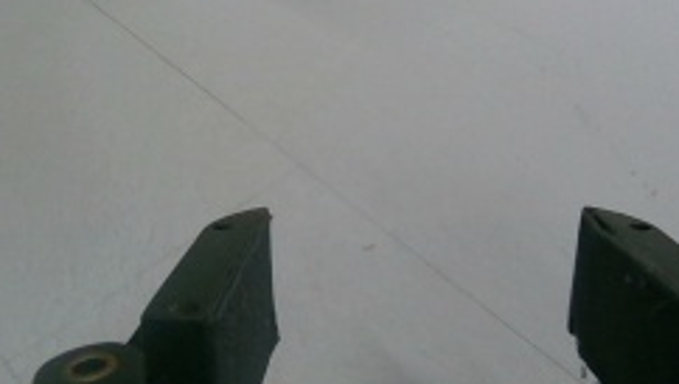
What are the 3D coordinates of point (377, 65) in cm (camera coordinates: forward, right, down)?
(21.8, 1.4, -4.5)

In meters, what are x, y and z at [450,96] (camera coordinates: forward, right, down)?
(0.208, 0.038, -0.032)

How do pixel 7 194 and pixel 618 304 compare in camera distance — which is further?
pixel 7 194

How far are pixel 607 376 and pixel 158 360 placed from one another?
0.063 m

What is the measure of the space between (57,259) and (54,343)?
0.025 meters

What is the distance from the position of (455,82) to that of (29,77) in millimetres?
144

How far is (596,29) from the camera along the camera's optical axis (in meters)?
0.237

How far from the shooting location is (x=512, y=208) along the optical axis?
176 millimetres

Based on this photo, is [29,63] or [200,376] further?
[29,63]

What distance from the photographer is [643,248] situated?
8.2cm

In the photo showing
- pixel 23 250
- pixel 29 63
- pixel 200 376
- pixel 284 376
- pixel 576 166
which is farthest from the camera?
pixel 29 63

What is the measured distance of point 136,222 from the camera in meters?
0.170

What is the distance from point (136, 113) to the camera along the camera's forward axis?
19.9 cm

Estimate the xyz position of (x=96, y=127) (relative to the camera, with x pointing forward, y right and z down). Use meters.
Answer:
(0.194, -0.075, -0.020)

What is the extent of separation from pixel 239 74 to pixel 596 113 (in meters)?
0.122

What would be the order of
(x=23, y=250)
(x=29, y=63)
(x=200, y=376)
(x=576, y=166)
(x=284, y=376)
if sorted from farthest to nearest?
(x=29, y=63), (x=576, y=166), (x=23, y=250), (x=284, y=376), (x=200, y=376)

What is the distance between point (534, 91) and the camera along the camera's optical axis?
211 millimetres

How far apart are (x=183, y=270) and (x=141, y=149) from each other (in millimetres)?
114

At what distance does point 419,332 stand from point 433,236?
3.0 cm

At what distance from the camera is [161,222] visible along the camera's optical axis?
0.556 feet

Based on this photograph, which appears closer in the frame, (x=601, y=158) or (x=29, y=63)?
(x=601, y=158)

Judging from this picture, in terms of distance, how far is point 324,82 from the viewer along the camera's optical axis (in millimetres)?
211

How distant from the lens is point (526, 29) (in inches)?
9.27
